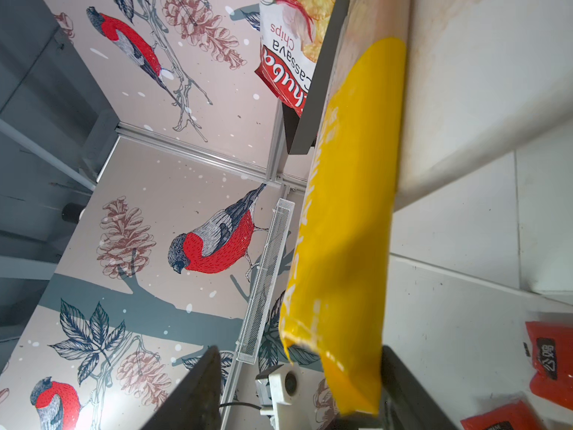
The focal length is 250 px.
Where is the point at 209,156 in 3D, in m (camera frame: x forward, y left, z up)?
(0.886, 0.265, 0.191)

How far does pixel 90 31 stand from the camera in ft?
1.881

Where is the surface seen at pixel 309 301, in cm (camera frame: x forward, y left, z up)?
(9.9, -0.9, -3.2)

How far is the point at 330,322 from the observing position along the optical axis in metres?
0.090

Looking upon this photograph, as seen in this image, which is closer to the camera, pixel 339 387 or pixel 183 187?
pixel 339 387

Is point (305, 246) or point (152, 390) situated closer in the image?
point (305, 246)

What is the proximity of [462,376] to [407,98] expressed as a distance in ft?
1.600

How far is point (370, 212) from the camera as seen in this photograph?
0.098m

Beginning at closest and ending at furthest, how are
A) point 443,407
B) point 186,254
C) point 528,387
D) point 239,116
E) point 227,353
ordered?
point 528,387 → point 443,407 → point 239,116 → point 227,353 → point 186,254

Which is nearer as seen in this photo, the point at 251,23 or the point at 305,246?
the point at 305,246

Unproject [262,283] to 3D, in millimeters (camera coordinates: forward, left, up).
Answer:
(793, 74, -201)

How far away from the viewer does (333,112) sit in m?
0.140

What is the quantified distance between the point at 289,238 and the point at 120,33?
0.661 m

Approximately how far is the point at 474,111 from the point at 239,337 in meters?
0.789

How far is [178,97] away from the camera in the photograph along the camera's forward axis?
0.691m

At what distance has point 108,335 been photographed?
2.418ft

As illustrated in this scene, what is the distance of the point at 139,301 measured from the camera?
2.530 ft

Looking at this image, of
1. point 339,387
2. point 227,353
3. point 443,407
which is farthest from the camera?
point 227,353

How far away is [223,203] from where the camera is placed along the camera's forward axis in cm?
88.3

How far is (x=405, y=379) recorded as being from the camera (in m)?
0.073

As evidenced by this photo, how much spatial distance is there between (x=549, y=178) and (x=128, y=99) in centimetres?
92.0

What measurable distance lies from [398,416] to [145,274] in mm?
863

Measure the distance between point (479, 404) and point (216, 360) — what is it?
18.87 inches
